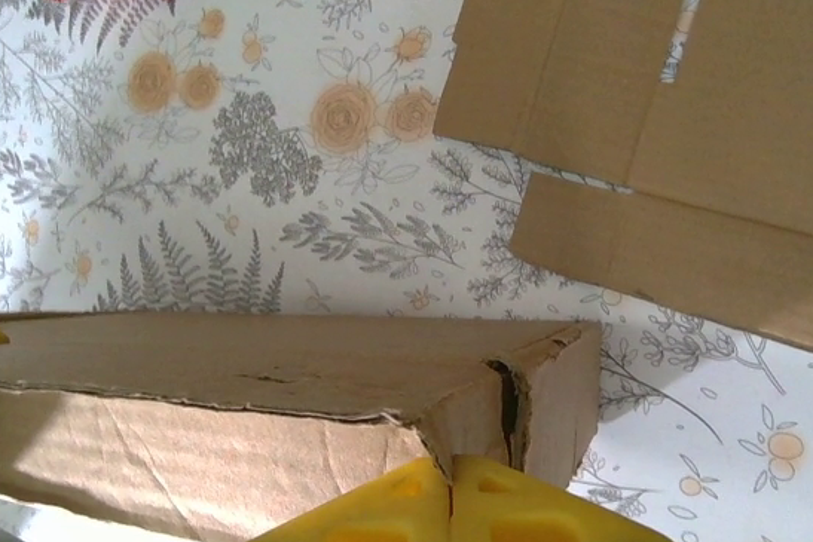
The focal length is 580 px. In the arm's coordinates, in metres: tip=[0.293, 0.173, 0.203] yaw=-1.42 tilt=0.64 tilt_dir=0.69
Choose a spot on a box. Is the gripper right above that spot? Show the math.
Box: pixel (760, 219)
Going straight down, the gripper lands at: (588, 379)
Error right in the picture ≈ 0.074 m
Error up in the picture ≈ 0.069 m
Picture right, in the arm's axes = (cos(yaw), sin(yaw)) = (cos(-1.42), sin(-1.42)) = (0.150, -0.989)
Picture up, in the arm's axes = (-sin(yaw), cos(yaw)) = (0.989, 0.150)
Move = error right × picture right + error up × picture up = 0.074 × (0.150, -0.989) + 0.069 × (0.989, 0.150) = (0.079, -0.063) m
Goal = tip + move = (0.293, 0.173) + (0.079, -0.063) = (0.372, 0.110) m
Distance to move = √(0.079² + (-0.063)²) = 0.101 m
Lined up (within 0.02 m)? 0.101 ≥ 0.02, so no
